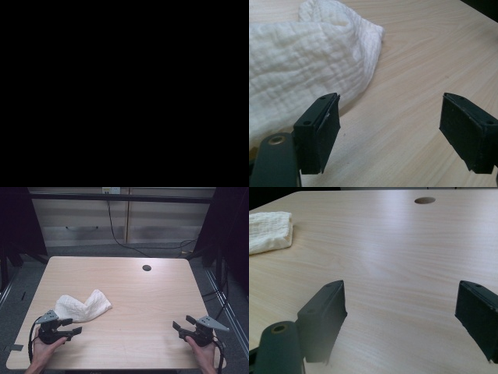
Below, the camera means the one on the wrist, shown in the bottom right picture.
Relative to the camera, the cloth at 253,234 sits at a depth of 33.5 centimeters.
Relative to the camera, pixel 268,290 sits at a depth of 23.9 centimeters.
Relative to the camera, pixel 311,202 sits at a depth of 53.8 centimeters.
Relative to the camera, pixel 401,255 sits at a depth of 24.4 centimeters.
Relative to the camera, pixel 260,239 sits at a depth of 33.0 centimeters.
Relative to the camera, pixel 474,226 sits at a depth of 26.7 centimeters.
